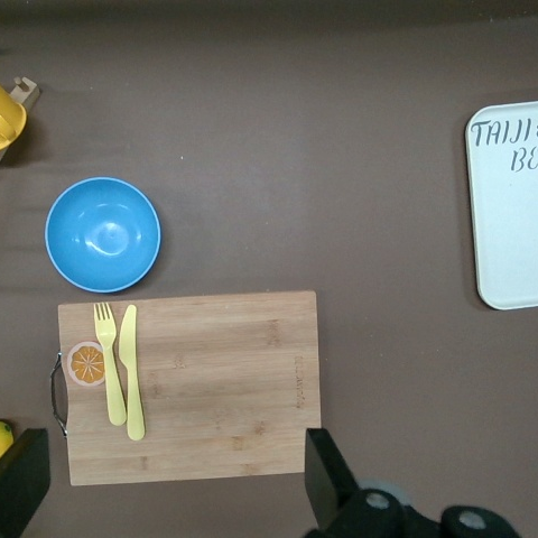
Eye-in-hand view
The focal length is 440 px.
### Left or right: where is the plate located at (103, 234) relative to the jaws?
left

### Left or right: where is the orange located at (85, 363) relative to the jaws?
left

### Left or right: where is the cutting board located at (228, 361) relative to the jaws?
right

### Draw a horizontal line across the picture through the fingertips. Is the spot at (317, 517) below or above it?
below

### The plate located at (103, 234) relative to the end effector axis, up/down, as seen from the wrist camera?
7.7 centimetres up

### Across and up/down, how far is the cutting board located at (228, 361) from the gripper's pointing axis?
3.9 centimetres right, 8.4 centimetres down

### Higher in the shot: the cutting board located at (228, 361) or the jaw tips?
the cutting board located at (228, 361)

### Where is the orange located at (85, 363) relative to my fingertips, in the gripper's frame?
14.3 centimetres left, 8.6 centimetres down, 38.2 centimetres forward

